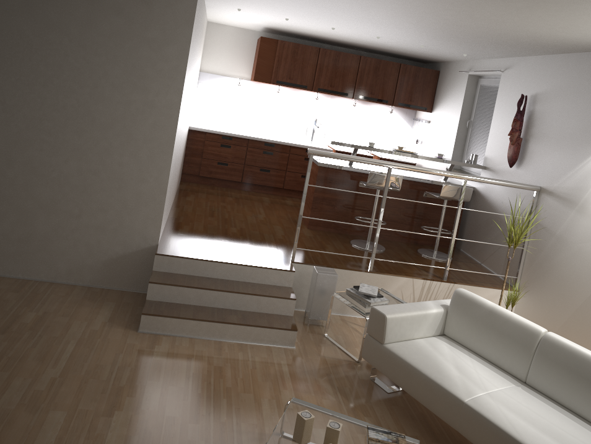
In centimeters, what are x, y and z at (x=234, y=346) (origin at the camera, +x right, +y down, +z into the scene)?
(-46, 93, 433)

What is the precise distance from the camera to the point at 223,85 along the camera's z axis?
26.4 ft

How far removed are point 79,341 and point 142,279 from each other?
1.03 meters

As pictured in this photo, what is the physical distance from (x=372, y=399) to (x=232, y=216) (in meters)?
2.93

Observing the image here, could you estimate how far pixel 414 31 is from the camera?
528 cm

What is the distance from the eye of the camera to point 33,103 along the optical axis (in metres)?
4.41

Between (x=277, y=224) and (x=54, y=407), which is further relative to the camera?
(x=277, y=224)

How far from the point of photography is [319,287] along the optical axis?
4855 mm

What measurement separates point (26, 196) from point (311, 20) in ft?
11.1

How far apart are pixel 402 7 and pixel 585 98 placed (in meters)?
1.92

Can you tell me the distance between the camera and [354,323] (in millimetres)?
5170

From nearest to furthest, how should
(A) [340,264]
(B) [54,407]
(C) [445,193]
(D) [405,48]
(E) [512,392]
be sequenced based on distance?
(B) [54,407] < (E) [512,392] < (A) [340,264] < (C) [445,193] < (D) [405,48]

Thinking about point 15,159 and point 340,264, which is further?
point 340,264

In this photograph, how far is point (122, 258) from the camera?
15.9 ft

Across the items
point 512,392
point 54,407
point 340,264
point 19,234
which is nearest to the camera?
point 54,407

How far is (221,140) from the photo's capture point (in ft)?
25.1

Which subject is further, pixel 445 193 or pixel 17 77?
pixel 445 193

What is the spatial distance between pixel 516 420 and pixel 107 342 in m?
2.70

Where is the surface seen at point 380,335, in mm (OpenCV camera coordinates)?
(591, 771, 3933)

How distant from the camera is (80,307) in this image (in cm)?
446

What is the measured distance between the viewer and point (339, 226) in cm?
643

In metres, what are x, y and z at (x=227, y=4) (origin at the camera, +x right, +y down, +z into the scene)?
(-0.74, -2.37, 5.66)

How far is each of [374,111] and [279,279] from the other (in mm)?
4494
